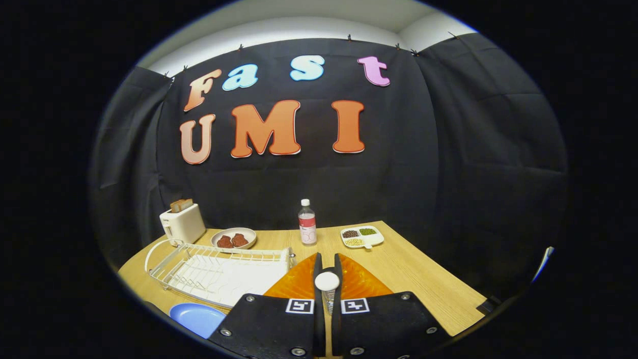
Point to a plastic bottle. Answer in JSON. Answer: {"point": [307, 222]}
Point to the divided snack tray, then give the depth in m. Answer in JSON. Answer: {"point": [361, 236], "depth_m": 0.56}
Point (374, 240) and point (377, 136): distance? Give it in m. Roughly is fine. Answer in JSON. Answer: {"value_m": 0.55}
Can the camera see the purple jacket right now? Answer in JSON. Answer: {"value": false}
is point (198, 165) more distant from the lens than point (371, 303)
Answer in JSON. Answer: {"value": true}
